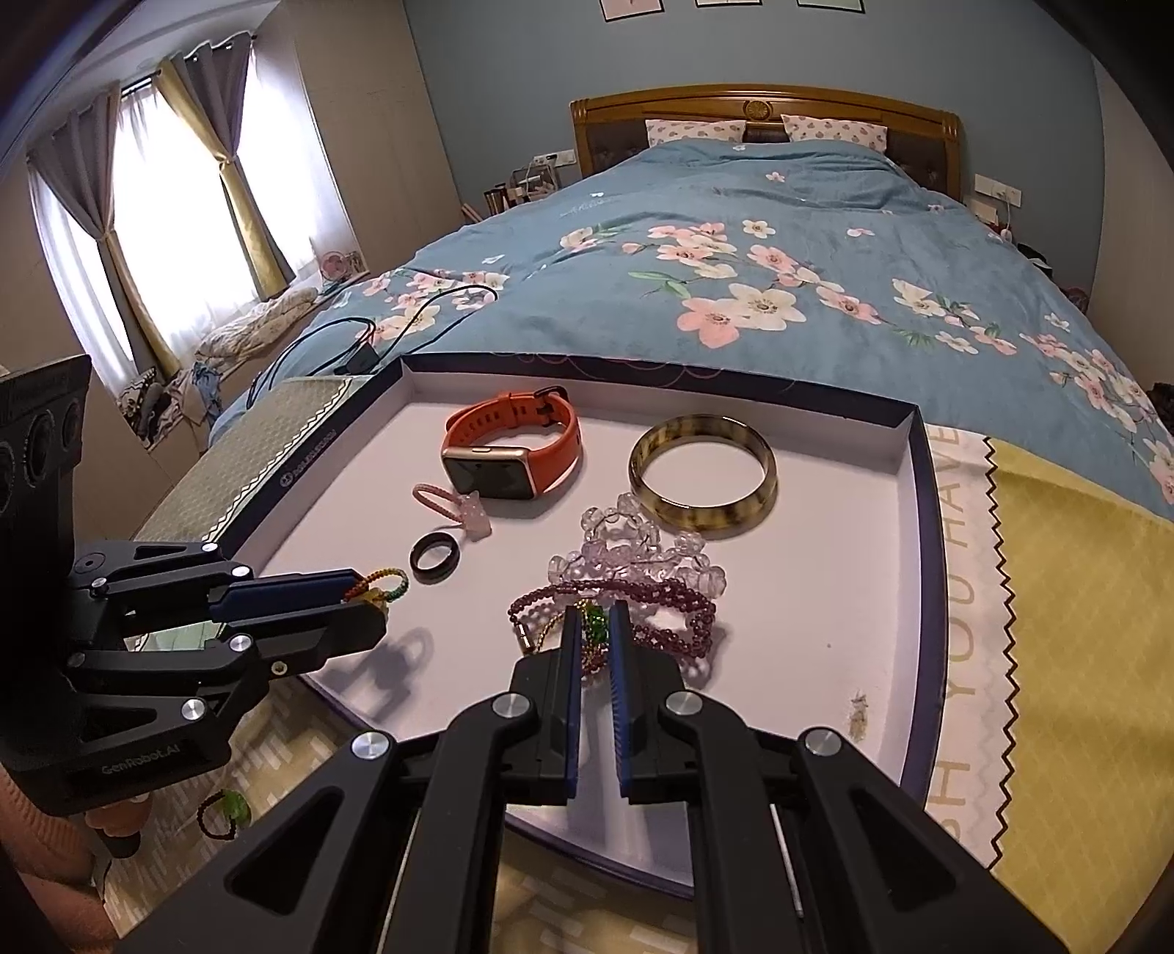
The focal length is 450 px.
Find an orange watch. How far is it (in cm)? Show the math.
Pixel: (495, 472)
Endpoints: (441, 455), (580, 438)
Span in the image = √((580 − 441)² + (455 − 438)²) = 140 px
True span ≈ 6.2 cm
Distance = focal length × true span ÷ span in the image = 450 × 6.2 ÷ 140 = 19.9 cm
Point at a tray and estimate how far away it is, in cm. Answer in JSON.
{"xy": [833, 604], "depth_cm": 13.7}
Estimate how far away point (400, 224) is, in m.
2.02
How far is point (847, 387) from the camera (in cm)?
32.4
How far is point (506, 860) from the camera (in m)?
0.10
